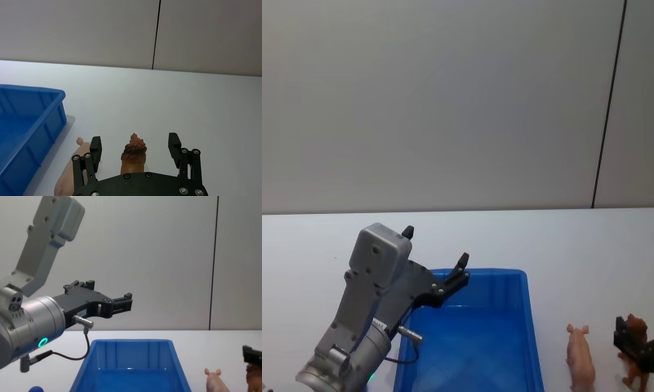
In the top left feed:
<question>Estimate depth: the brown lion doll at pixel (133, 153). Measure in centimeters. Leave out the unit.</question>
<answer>20.9</answer>
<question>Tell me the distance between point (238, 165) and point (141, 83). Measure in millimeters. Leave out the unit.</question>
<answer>296</answer>
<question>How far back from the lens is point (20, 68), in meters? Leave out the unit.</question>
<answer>0.518</answer>
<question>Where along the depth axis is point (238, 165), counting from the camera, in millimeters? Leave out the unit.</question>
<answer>275</answer>
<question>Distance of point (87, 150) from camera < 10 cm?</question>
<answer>No.</answer>
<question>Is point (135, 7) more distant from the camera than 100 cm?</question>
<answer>No.</answer>
